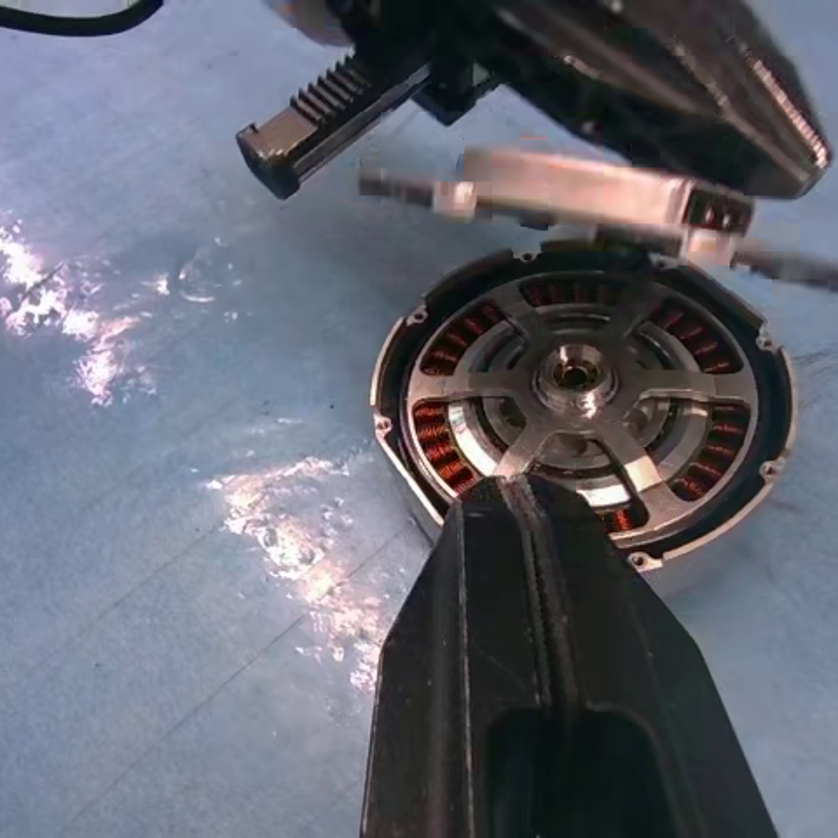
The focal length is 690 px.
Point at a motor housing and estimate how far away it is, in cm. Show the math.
Pixel: (404, 439)
Edge pixels: (377, 359), (793, 433)
Span in the image = sqrt((793 - 377)^2 + (433 - 359)^2) = 423 px
Physical span ≈ 9.6 cm
Distance from the camera = focal length * physical span / span in the image = 690 * 9.6 / 423 = 15.7 cm
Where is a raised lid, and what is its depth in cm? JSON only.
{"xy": [576, 191], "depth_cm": 12.0}
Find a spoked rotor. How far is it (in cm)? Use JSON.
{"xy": [585, 390], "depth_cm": 16.3}
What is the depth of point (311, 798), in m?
0.149
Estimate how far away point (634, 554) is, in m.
0.142
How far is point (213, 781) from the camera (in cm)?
15.1
